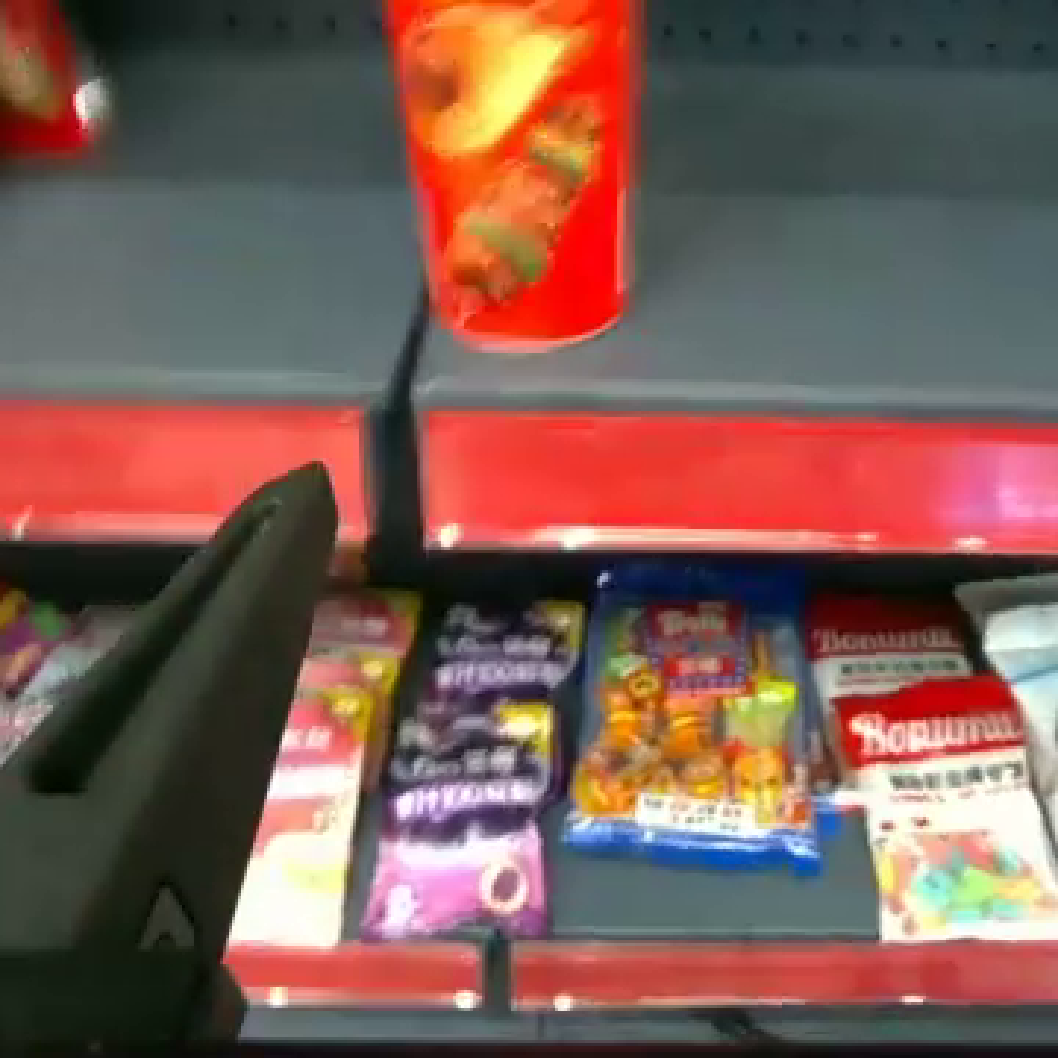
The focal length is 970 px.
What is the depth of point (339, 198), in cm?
37.7
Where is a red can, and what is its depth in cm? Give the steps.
Pixel: (515, 163)
Edges: (415, 173), (627, 173)
Span in the image = 627 - 415 = 212 px
Actual span ≈ 6.1 cm
Distance from the camera = focal length · actual span / span in the image = 970 · 6.1 / 212 = 27.9 cm
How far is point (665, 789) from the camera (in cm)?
62.0
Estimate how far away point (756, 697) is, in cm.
66.9
